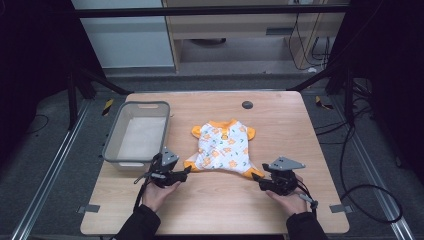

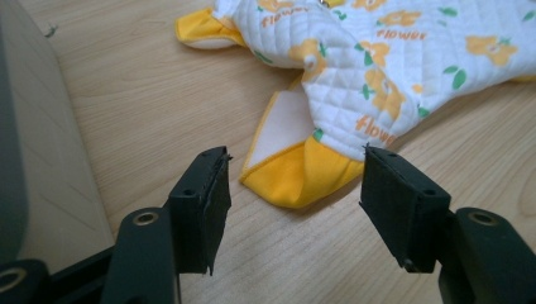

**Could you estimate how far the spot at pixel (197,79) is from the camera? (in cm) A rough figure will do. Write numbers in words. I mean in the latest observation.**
Twenty-one centimetres.

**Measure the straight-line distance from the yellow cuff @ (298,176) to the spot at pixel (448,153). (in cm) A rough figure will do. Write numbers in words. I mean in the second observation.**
Ten centimetres.

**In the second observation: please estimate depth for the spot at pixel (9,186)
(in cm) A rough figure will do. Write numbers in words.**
Seven centimetres.

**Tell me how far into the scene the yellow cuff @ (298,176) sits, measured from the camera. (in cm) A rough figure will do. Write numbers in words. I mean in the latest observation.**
Fifteen centimetres.

